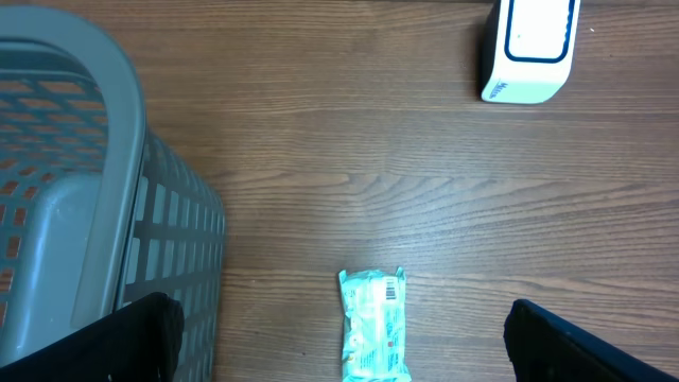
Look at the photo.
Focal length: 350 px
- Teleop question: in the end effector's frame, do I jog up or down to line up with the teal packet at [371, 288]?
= down
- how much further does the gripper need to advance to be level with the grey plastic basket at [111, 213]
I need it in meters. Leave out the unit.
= 0.061
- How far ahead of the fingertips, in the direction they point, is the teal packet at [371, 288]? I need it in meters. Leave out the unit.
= 0.235
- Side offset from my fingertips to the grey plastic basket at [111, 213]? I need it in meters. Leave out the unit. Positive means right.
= -0.101
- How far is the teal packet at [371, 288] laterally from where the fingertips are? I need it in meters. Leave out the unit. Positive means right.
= +0.035
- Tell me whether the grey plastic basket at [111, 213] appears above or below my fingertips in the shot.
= above
